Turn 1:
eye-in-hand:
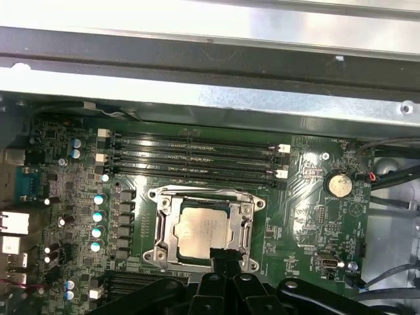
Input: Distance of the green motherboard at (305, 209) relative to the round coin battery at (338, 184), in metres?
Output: 0.036
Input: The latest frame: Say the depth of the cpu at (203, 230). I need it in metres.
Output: 0.224
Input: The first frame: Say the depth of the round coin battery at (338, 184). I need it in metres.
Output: 0.223
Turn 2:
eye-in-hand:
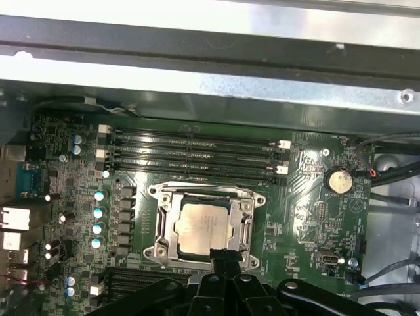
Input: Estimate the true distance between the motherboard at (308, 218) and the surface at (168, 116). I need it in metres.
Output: 0.153
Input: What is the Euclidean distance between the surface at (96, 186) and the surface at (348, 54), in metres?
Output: 0.219
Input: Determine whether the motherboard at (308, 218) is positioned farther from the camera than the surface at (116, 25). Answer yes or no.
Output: yes
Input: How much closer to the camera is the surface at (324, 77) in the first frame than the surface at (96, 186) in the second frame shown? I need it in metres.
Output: 0.156
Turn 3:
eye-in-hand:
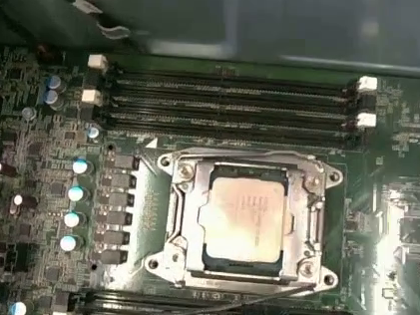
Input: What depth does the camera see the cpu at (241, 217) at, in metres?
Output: 0.210
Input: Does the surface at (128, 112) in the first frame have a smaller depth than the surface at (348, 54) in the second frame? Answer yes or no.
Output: no
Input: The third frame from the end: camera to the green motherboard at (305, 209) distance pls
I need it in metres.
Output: 0.231
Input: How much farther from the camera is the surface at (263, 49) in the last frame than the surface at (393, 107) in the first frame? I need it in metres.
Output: 0.143
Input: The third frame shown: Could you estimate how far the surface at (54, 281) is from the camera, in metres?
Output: 0.219
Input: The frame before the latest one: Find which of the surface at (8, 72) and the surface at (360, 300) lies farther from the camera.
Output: surface at (360, 300)
